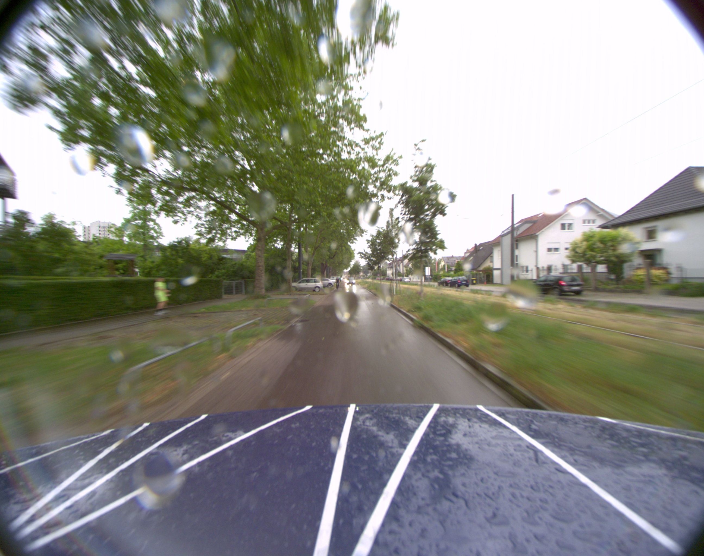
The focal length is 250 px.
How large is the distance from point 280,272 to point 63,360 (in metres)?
28.4

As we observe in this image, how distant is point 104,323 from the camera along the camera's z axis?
906cm

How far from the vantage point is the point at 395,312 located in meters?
11.4

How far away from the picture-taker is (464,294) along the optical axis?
21.4m

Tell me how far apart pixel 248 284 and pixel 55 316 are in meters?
14.7

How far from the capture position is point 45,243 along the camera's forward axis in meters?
10.8

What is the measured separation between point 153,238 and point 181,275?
17.3 metres

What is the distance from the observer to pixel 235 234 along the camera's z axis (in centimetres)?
2544

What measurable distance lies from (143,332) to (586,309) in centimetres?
1763

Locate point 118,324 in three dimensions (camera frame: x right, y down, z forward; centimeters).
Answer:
(-939, 175, 989)

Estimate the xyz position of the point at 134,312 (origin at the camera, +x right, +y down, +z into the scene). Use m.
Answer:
(-9.60, 1.40, 10.84)

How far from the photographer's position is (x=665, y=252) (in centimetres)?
2182

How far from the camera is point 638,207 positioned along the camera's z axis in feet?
80.2

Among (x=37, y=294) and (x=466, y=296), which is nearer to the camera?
(x=37, y=294)

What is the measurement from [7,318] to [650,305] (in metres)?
26.5

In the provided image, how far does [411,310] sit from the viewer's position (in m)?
10.7

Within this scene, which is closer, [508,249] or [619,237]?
[619,237]

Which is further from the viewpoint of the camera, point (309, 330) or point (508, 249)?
point (508, 249)

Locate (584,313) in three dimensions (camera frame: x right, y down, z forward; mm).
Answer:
(9706, 1357, 10384)

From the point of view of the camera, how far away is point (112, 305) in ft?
32.0

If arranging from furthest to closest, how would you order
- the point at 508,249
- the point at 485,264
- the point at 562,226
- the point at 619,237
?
the point at 485,264 > the point at 508,249 > the point at 562,226 > the point at 619,237

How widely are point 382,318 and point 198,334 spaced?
20.9ft

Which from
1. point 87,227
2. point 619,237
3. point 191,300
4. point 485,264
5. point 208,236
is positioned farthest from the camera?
point 485,264
